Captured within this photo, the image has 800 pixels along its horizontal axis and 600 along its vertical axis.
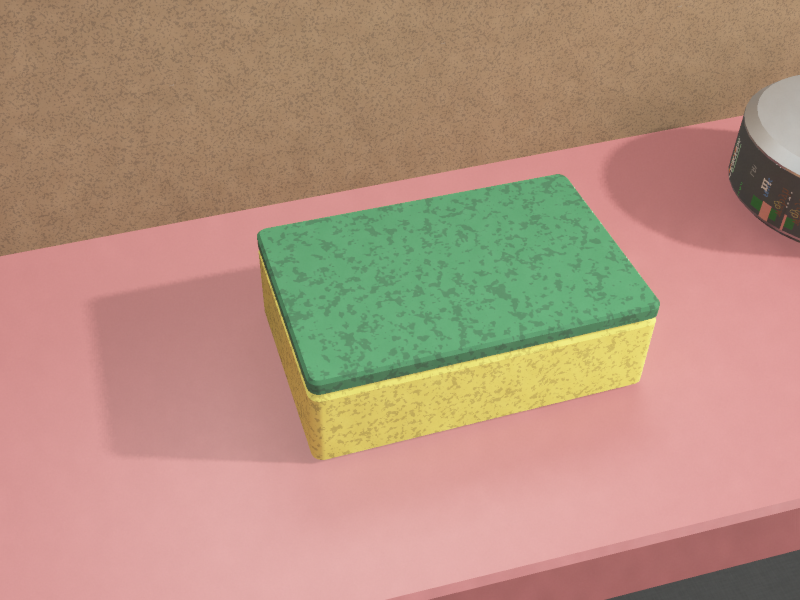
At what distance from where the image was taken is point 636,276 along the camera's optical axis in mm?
319

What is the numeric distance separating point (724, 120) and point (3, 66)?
12.04 inches

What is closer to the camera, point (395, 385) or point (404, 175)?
point (395, 385)

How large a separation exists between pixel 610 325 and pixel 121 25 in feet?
0.619

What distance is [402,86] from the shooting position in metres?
0.386

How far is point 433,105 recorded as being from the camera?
1.303ft

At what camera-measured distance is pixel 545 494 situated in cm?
30.2

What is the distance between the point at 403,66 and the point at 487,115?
0.047m

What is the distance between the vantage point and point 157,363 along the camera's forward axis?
33.8cm

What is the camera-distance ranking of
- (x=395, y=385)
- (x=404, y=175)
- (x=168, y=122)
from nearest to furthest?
(x=395, y=385)
(x=168, y=122)
(x=404, y=175)

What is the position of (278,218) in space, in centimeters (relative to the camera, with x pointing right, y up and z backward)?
(-4.8, 3.2, -39.7)

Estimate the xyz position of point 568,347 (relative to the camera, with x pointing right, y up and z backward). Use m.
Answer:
(0.052, -0.015, -0.308)

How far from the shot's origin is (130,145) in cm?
36.4

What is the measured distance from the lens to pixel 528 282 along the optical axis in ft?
1.037

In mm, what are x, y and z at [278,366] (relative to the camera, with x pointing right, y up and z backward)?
(-41, -23, -338)

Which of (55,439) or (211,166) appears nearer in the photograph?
(55,439)

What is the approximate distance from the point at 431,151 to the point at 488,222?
0.084 meters

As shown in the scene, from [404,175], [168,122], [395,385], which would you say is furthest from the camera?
[404,175]

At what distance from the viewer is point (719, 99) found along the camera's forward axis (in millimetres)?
447

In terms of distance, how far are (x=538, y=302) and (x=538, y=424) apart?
4.1 centimetres

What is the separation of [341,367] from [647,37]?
21.3cm

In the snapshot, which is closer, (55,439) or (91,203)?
(55,439)

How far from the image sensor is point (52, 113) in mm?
346
